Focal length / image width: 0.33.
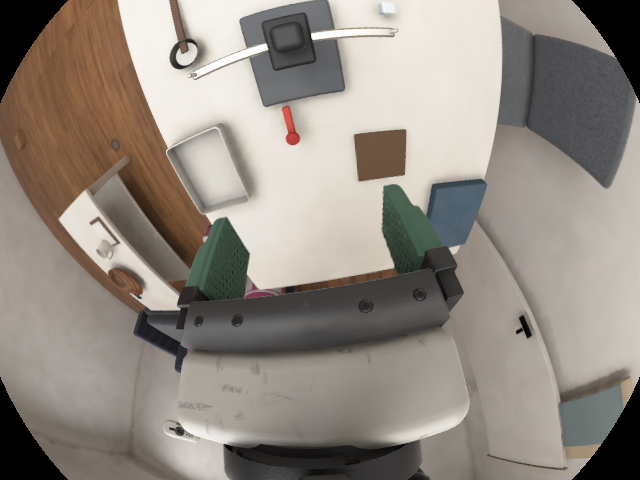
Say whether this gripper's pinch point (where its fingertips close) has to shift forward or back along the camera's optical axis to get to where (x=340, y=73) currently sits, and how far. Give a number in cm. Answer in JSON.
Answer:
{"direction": "forward", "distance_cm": 10.9}

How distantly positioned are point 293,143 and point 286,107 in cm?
5.8

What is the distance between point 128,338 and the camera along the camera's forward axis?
223.1 cm

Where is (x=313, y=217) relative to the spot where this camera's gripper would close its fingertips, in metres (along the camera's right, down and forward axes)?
(-0.007, -0.039, 0.331)

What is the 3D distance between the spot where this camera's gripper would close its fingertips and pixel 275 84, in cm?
25.4

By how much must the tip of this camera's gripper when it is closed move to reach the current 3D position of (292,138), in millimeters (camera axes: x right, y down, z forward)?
(-34, -142, 158)

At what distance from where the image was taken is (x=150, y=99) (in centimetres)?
22.5

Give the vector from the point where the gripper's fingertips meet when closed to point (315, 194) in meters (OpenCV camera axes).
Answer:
(-0.002, -0.082, 0.288)

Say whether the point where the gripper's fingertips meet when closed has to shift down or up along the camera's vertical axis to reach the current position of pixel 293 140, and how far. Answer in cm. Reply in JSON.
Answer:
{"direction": "up", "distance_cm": 14.0}

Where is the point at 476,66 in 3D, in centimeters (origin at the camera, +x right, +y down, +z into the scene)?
(29.1, -32.3, 21.4)

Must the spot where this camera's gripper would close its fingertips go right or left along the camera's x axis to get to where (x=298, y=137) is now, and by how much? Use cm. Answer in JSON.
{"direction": "left", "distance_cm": 2.5}

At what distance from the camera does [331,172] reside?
385 mm

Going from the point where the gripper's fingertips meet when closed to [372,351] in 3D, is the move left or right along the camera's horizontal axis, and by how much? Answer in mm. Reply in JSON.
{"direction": "right", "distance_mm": 22}

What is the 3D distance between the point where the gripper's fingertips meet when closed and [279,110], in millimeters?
263

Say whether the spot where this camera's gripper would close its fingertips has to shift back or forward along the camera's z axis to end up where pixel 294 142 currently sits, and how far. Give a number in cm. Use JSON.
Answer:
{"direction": "forward", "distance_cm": 16.3}

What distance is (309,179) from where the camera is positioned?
0.39 metres

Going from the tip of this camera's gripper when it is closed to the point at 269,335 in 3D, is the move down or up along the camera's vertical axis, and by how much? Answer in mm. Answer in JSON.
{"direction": "down", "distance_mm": 40}

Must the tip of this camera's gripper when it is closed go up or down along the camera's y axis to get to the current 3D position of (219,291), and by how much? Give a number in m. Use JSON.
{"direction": "down", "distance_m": 0.037}
